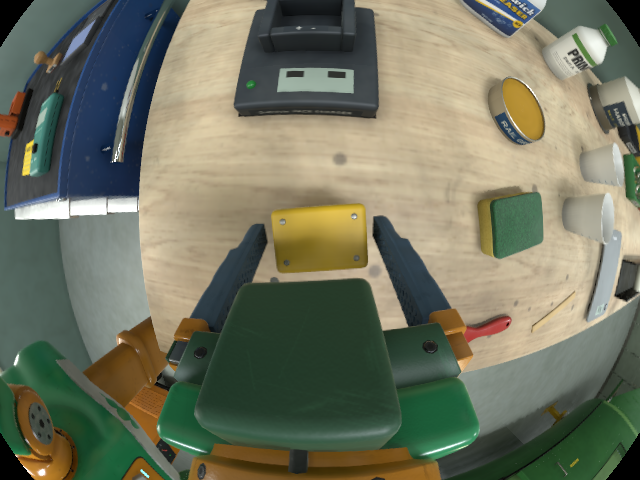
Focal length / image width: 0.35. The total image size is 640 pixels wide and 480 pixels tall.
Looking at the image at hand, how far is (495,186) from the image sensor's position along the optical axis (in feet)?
0.682

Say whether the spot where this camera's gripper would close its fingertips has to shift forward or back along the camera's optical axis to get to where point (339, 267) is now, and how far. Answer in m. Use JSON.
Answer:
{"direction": "back", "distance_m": 0.028}

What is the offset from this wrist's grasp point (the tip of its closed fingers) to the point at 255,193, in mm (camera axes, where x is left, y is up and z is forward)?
(65, 39, 51)

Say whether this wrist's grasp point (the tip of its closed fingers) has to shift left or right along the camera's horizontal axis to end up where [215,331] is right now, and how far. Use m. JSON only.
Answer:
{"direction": "left", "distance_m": 0.042}

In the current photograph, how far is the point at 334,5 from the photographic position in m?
0.140

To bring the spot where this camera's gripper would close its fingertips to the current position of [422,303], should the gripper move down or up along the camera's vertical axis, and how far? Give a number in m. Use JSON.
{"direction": "down", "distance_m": 0.034}

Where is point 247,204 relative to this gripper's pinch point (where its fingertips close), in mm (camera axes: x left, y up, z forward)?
(74, 28, 53)

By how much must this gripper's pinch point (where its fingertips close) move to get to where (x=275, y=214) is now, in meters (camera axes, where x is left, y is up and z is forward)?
(0.027, 0.008, -0.031)

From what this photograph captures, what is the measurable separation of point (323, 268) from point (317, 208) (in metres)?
0.038

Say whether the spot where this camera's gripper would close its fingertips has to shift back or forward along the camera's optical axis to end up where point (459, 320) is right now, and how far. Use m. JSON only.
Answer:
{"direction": "back", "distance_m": 0.100}

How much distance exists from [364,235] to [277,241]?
54mm

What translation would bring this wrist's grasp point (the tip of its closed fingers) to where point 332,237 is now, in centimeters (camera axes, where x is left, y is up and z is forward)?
(-0.8, -0.6, -3.1)

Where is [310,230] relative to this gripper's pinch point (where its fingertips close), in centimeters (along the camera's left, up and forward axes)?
(0.5, -0.2, -3.1)

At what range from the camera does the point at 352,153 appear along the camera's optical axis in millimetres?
210

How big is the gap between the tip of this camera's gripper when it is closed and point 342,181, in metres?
0.072

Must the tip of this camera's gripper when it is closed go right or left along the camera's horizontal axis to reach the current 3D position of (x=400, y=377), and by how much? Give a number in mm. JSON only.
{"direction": "right", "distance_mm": 21}

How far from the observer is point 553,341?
9.42 inches

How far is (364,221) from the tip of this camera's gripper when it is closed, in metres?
0.043

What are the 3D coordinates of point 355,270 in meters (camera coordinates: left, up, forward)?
(-0.036, -0.031, 0.228)
